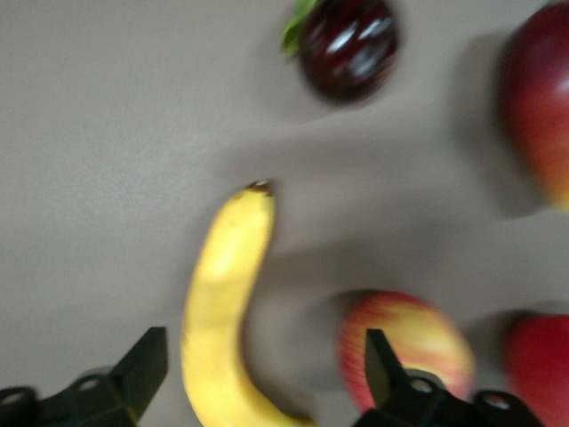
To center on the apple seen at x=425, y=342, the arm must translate right.
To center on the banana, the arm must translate left.
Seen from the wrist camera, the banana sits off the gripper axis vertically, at 5.4 cm down.
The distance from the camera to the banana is 21.4 cm.
